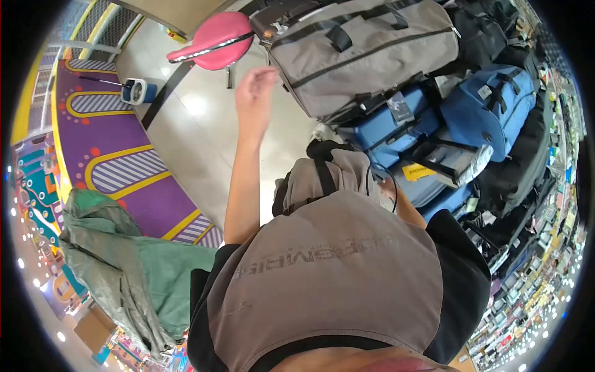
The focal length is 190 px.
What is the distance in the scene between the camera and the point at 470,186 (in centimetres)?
81.1

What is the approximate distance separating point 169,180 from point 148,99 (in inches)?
35.76

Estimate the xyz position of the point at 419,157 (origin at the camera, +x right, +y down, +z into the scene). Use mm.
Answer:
(553, -130, 754)

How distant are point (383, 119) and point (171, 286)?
137.1 centimetres

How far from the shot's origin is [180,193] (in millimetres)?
1554

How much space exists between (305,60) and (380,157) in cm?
56.8

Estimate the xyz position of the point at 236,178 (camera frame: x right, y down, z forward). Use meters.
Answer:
(-0.114, -0.012, 0.329)

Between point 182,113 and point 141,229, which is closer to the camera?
point 141,229

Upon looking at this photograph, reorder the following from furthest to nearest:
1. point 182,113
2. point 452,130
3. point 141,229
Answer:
point 182,113, point 141,229, point 452,130

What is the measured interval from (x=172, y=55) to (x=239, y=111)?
0.76 metres

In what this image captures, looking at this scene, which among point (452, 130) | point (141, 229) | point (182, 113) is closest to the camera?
point (452, 130)

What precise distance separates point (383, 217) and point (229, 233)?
0.944 feet

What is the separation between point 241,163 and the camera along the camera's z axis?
32.0 cm

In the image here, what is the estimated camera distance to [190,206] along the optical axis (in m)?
1.67

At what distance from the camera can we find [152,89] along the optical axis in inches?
53.86

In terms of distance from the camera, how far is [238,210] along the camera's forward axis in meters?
0.35

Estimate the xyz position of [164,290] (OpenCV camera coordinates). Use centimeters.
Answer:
(-71.2, 55.3, 70.4)

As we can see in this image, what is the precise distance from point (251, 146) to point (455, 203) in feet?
3.76

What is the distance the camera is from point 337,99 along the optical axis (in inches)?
18.29

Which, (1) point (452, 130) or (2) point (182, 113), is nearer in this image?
(1) point (452, 130)

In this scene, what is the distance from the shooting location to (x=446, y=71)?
0.58 meters

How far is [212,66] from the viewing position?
0.77 m
